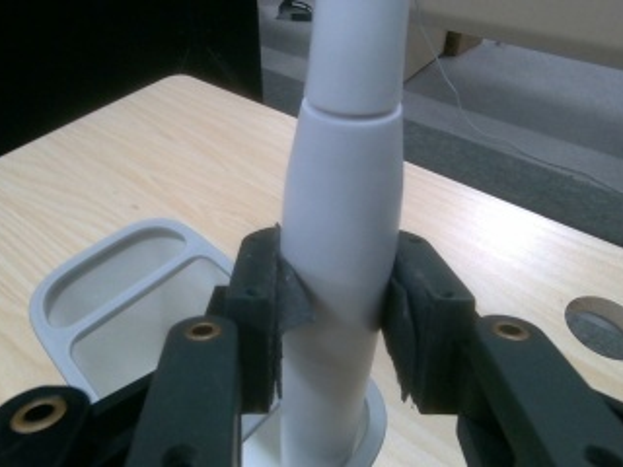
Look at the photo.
[request] Say the depth of the surface at (598, 250).
[reply] 336 millimeters.
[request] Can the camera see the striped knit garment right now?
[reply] No.
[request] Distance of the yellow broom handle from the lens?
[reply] I'd need a view that shows the yellow broom handle, and this one doesn't.
[request] What is the direct line distance between the surface at (462, 302) and the surface at (380, 234)?
[reply] 20 millimeters.
